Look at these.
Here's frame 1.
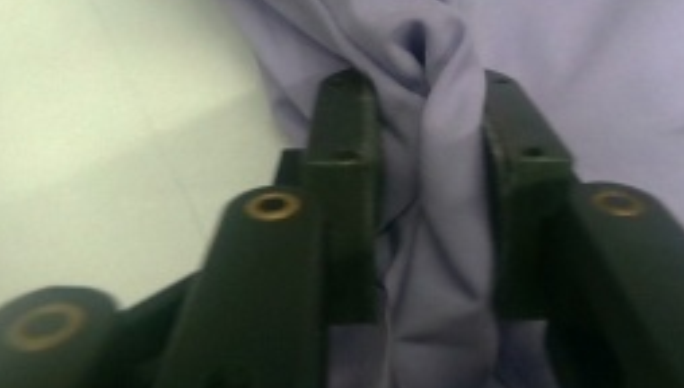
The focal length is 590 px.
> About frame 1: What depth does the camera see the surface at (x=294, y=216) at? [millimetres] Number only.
75
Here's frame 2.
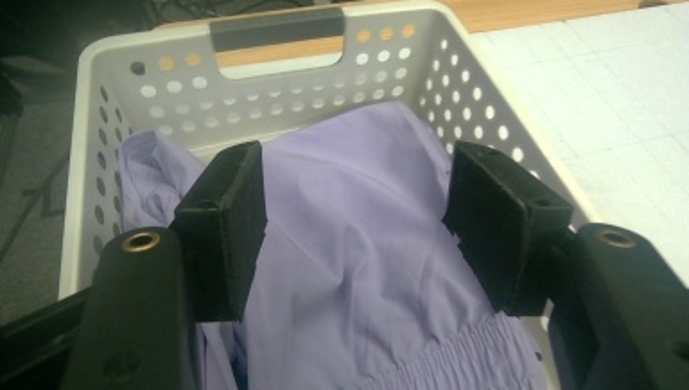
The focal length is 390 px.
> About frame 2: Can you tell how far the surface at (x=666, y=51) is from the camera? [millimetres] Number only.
372
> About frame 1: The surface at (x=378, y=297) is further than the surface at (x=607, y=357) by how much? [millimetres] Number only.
26
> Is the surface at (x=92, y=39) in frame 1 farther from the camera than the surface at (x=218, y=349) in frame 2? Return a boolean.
false
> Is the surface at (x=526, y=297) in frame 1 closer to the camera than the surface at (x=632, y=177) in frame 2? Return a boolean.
true
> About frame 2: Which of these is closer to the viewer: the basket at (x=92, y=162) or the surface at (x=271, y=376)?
surface at (x=271, y=376)
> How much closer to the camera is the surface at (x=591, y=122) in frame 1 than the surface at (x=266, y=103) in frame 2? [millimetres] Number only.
155
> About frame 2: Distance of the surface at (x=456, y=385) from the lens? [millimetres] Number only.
174
